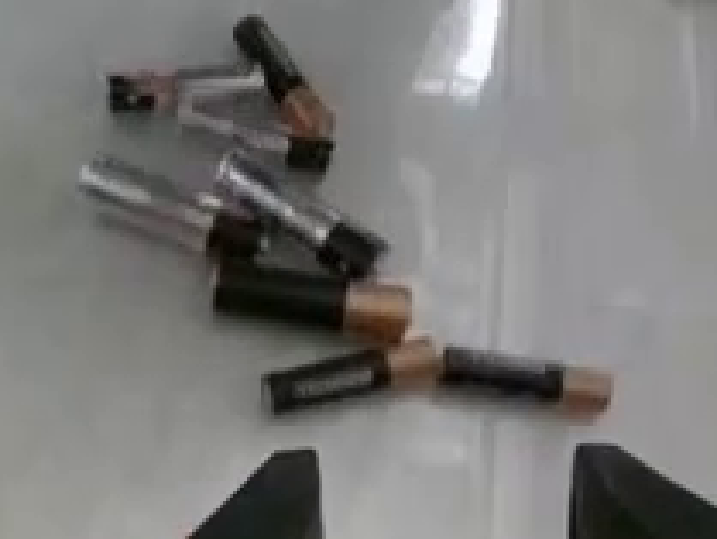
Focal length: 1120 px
When you look at this picture and think about how far things are from the camera, which would you say is nearer, point <60, 502> or point <365, 159>? Answer: point <60, 502>
Find the distance between point <228, 1> and point <365, 159>. (in cm) Don't use digits. Answer: seven centimetres
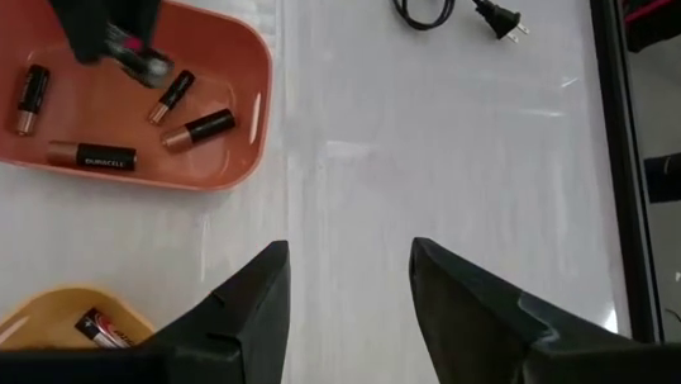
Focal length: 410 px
When you look at this picture and think about how far things are from the camera, which would you say is nearer, point <649, 161> or point <66, 181>? Answer: point <66, 181>
Find the distance between point <491, 3> and point <79, 166>. (in cm) Don't use digits. Answer: thirty-six centimetres
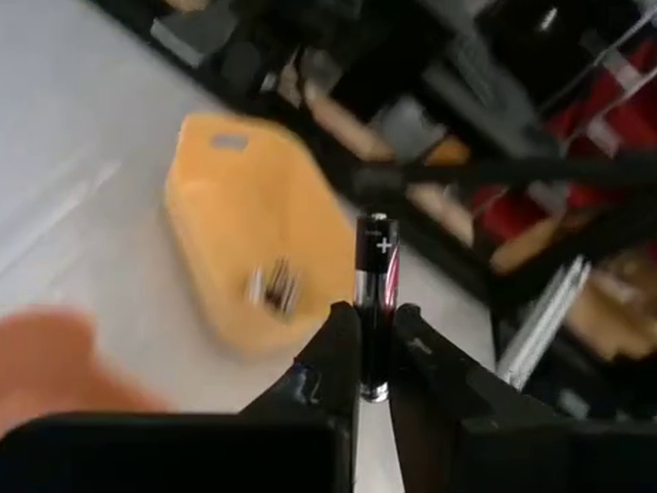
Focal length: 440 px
When you look at this picture and think about how far things are from the camera, which would you say is nearer, point <435, 103> or point <628, 28>? Answer: point <435, 103>
Find the distance between point <459, 212> and point <134, 70>. (in cm) Don't use digits. Answer: forty-four centimetres
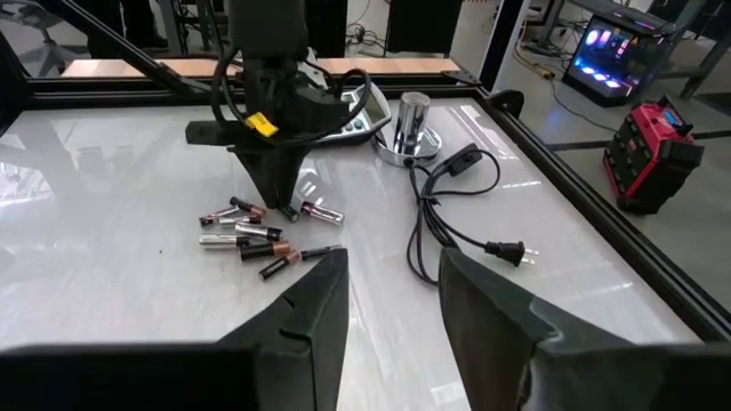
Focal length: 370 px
When you look at this picture and think about how far things are from the camera, which would you say is nearer, point <537, 381> or point <529, 22>? Answer: point <537, 381>
Find the distance between point <176, 103> and point <136, 239>. (in cm) Don't use digits. Answer: twenty-eight centimetres
